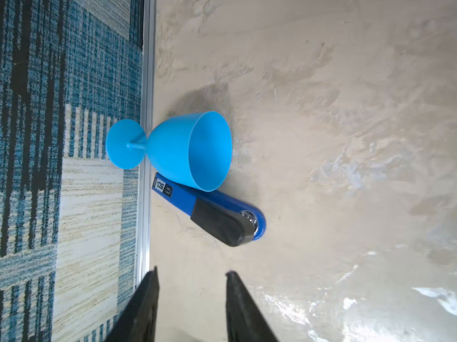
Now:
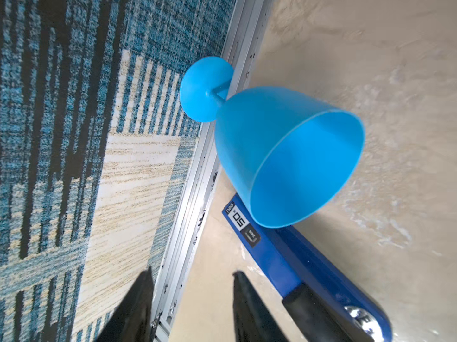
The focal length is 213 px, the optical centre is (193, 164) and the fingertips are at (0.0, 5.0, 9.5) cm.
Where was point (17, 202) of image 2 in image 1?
out of view
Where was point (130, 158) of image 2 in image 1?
[83, 176]
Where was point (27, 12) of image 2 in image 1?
[4, 88]
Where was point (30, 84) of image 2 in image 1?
[7, 126]
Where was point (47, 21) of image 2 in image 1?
[16, 92]
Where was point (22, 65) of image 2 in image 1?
[1, 115]
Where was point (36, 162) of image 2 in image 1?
[11, 176]
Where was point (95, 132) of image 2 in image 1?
[52, 156]
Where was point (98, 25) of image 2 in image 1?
[47, 91]
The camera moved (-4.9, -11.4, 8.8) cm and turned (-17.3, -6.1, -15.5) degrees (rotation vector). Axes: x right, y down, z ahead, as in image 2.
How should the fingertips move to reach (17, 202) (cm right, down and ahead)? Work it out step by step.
In image 1: out of view, so can't triangulate
Depth by eye ≈ 16.4 cm
Right of the camera = (x - centre x) × depth / focal length = (17 - 193) × 16.4 / 213 = -13.6 cm
Down from the camera = (y - centre y) × depth / focal length = (202 - 164) × 16.4 / 213 = 2.9 cm
From the fingertips = (right, down, depth) - fingertips = (-13.6, 2.9, 16.4) - (0.0, 5.0, 9.5) = (-13.6, -2.1, 6.9) cm
Between the fingers? no
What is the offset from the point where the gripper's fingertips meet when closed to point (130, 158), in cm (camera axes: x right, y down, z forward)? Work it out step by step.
In image 1: (83, 176)
Lens distortion: small
With the camera's turn undone = (83, 176) rotated by (17.3, 6.1, 15.5) degrees = (115, 85)
Disparity in y = 85 - 158 = -73 px
Pixels from centre = 85 - 164 = -79 px
Depth = (focal length × move down - pixels from centre × move ahead) / disparity = (213 × (-11.4) - (-79) × 8.8) / (-73) = (-2428.2 - (-695.2)) / (-73) = -1733 / (-73) = 23.7 cm
Right of the camera = (x - centre x) × depth / focal length = (130 - 193) × 23.7 / 213 = -7.0 cm
Down from the camera = (y - centre y) × depth / focal length = (158 - 164) × 23.7 / 213 = -0.7 cm
From the fingertips = (right, down, depth) - fingertips = (-7.0, -0.7, 23.7) - (0.0, 5.0, 9.5) = (-7.0, -5.7, 14.2) cm
Between the fingers? no
